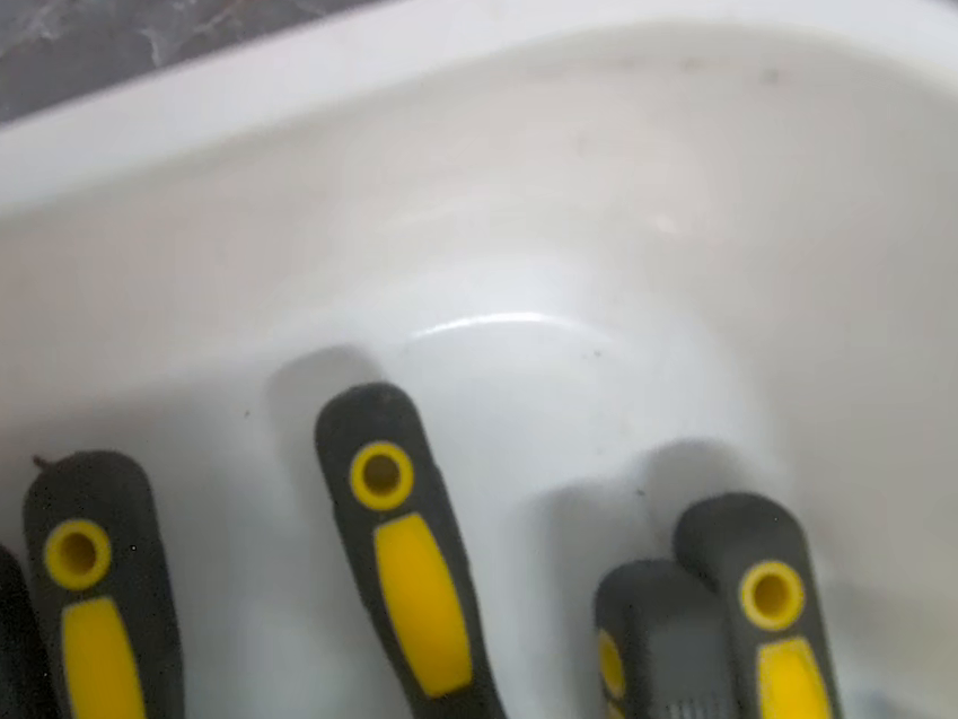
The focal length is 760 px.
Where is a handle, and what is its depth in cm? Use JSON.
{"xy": [393, 514], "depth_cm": 10.0}
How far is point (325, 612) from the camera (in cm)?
11.1
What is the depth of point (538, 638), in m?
0.112
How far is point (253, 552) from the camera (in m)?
0.112
